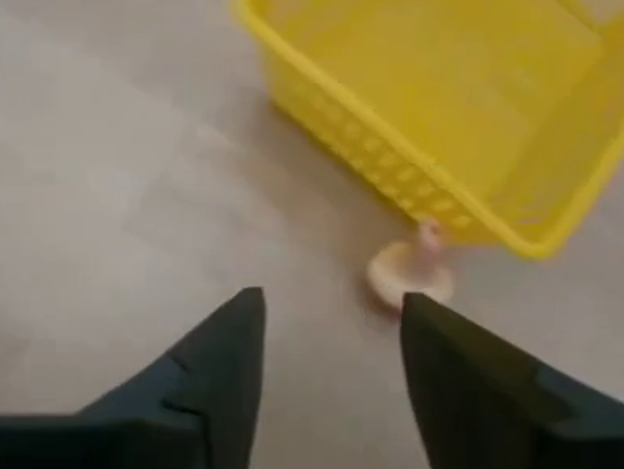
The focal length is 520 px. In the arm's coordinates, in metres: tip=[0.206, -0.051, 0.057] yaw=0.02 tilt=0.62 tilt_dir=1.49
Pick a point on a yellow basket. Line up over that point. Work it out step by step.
Yellow basket: at (480, 50)
Going straight down, the gripper lands at: (302, 329)
Error right in the image ≈ 0.076 m
Error up in the image ≈ 0.115 m
Image right, in the arm's axes = (cos(yaw), sin(yaw)) = (cos(0.02), sin(0.02)) = (1.000, 0.020)
Image up, in the arm's axes = (-sin(yaw), cos(yaw)) = (-0.020, 1.000)
Move = error right × image right + error up × image up = 0.076 × (1.000, 0.020) + 0.115 × (-0.020, 1.000) = (0.074, 0.117) m
Target = tip + move = (0.206, -0.051) + (0.074, 0.117) = (0.280, 0.066) m
Length of the move = √(0.074² + 0.117²) = 0.138 m
Lined up to begin with (within 0.02 m)? 0.138 ≥ 0.02, so no
